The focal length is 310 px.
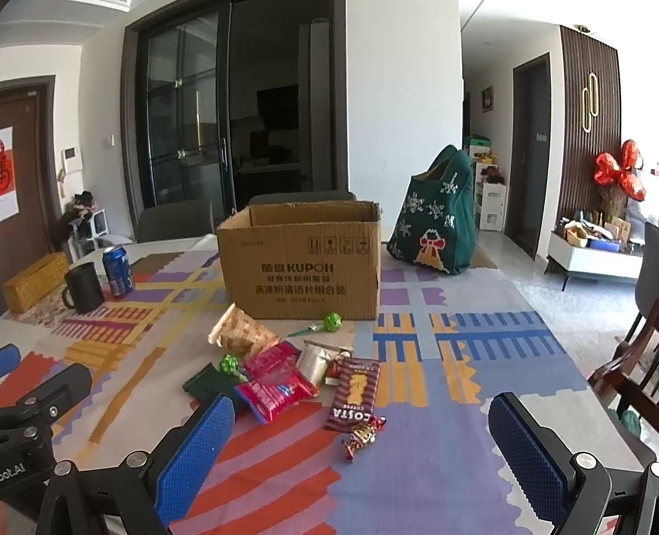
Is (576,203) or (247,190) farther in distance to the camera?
(247,190)

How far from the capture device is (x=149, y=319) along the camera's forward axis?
497 millimetres

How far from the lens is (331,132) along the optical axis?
1662 millimetres

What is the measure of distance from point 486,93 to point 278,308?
14.910 feet

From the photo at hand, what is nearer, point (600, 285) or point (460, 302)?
point (460, 302)

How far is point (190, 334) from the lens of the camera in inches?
17.51

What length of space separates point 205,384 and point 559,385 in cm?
43.0

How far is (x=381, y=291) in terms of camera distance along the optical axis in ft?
1.763

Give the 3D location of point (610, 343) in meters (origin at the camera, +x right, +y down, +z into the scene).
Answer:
(1.720, 0.419, 1.279)

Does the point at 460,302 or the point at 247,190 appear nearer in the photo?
the point at 460,302

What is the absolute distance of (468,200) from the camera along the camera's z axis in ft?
1.945

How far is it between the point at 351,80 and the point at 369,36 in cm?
28.3

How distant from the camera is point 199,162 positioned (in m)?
1.820

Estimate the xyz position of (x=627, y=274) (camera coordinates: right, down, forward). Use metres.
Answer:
(2.518, -0.032, 1.723)

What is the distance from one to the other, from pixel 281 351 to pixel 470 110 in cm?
520.2

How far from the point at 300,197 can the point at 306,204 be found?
0.464 meters

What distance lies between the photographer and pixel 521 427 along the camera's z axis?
0.070 m

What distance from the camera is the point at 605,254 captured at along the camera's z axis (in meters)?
1.718

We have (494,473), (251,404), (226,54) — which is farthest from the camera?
(226,54)

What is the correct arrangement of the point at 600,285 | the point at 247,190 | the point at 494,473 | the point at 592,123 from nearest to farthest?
the point at 494,473, the point at 592,123, the point at 600,285, the point at 247,190

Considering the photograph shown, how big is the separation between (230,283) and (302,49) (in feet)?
5.800

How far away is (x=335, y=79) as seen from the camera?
4.590ft

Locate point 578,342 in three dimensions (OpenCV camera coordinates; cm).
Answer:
(146.0, 40.5, 134.7)
